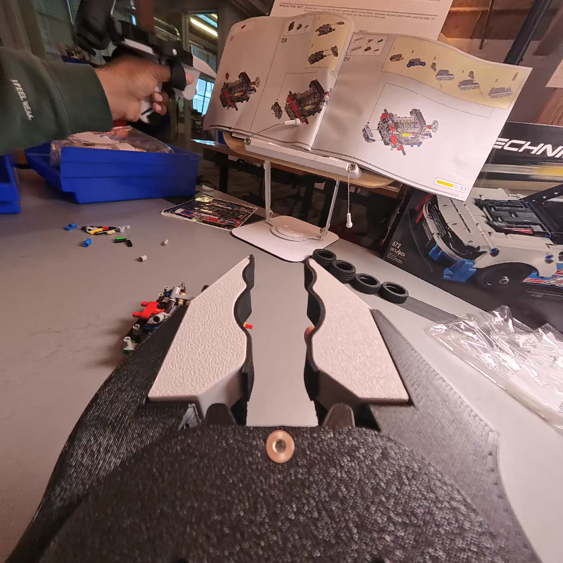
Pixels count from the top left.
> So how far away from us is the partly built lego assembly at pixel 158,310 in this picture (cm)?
22.7 cm
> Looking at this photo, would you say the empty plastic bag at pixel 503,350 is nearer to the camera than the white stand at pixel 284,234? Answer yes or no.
yes
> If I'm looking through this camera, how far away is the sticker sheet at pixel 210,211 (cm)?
56.5 cm
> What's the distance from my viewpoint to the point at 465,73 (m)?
0.337 m
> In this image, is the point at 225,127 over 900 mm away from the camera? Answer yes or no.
no
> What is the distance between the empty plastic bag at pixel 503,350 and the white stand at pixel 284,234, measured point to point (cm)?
38.6 cm
